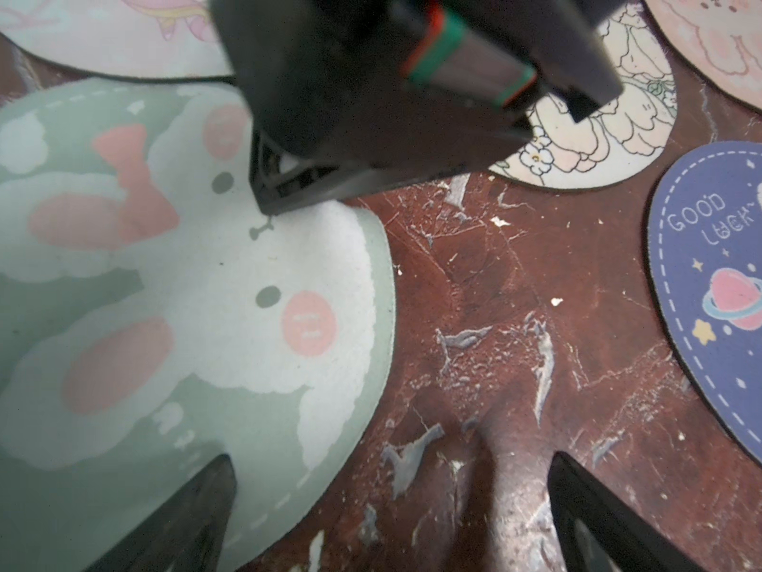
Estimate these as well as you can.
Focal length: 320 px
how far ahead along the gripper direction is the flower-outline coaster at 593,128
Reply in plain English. Roughly 4.9 in.
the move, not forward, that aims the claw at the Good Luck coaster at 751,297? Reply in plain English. Roughly 6.7 in to the right and 0.6 in up.
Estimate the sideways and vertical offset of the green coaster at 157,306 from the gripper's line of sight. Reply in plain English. 3.1 in to the left and 1.3 in up, then it's aligned.
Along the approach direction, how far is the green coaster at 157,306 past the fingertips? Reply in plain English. Still 1.3 in.
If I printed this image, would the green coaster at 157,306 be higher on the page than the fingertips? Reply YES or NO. YES.
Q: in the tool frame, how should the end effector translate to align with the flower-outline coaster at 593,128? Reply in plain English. Move the gripper 4.2 in to the right and 3.2 in up.
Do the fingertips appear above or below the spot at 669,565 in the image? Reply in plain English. The fingertips appear above the spot at 669,565 in the image.
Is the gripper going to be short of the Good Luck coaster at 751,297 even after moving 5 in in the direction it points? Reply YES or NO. NO
